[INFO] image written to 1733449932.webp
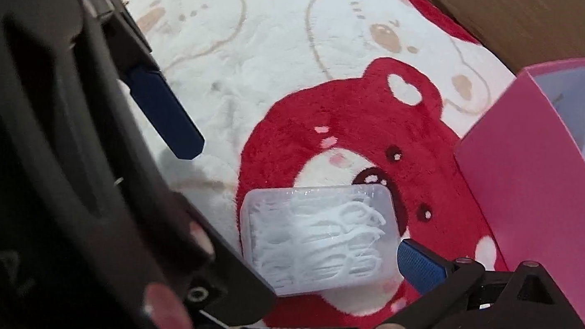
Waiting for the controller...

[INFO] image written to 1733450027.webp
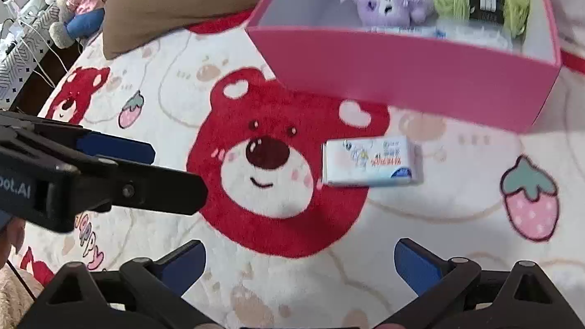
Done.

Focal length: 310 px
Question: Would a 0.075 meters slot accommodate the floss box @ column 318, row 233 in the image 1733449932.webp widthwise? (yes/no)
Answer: Yes.

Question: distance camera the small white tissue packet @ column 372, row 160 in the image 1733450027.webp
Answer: 0.276 meters or so.

